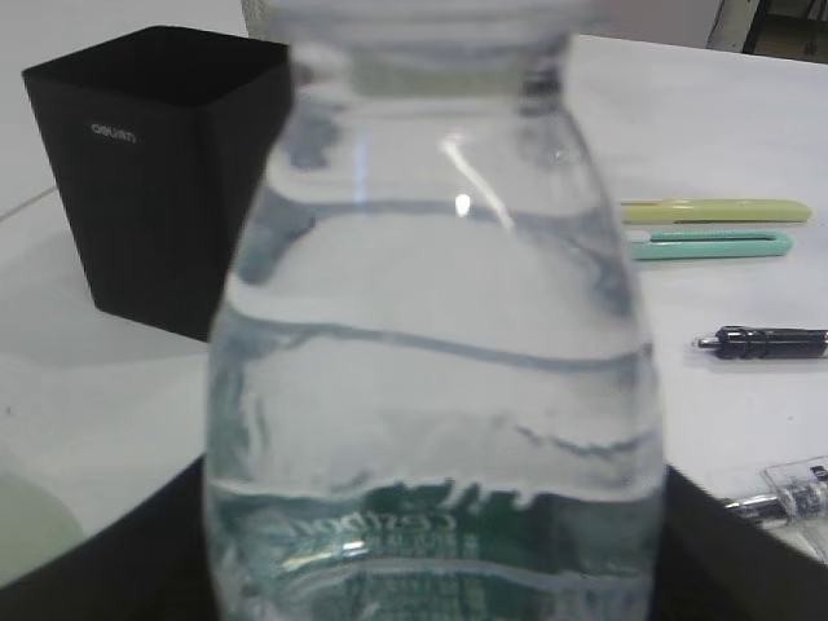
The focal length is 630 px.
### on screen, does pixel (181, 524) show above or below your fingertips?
below

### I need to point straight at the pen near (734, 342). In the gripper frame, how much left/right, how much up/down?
right: 5.0 inches; down: 1.6 inches

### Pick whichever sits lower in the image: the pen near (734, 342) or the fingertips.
the fingertips

